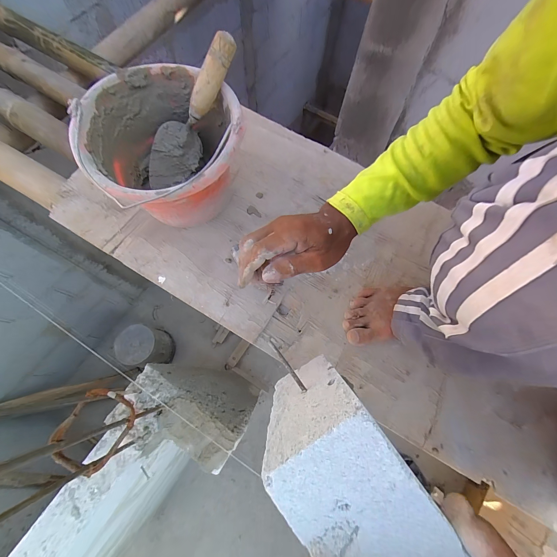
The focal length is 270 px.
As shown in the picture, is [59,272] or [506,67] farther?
[59,272]

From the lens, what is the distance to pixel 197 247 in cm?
48.9

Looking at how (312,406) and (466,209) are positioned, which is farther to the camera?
(312,406)

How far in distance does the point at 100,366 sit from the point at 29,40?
7.184 ft

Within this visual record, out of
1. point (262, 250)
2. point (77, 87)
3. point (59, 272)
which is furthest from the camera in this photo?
point (59, 272)

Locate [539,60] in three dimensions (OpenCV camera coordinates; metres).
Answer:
(0.178, -0.149, 0.181)

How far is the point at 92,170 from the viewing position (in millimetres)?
340

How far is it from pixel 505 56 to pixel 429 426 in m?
0.456

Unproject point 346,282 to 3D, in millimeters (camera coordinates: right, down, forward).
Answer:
(124, 8, 490)

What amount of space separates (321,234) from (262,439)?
208.2cm

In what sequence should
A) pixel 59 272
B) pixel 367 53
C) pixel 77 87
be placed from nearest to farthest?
pixel 367 53 < pixel 77 87 < pixel 59 272

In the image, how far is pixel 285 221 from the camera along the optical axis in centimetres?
27.0

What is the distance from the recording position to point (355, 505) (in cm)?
14.7

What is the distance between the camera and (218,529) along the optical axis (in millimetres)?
1851

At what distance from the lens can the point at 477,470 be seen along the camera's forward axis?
398 millimetres

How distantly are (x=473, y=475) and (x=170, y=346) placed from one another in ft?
6.684

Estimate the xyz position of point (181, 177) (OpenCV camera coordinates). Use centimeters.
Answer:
(-18.0, -18.8, 49.4)

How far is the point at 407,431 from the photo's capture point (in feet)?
1.335

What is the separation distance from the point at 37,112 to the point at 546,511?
1.197 metres

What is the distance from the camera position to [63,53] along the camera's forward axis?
704 millimetres

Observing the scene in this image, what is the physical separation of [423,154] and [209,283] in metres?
0.357

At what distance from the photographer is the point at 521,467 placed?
1.323ft

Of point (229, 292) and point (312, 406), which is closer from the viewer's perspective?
point (312, 406)
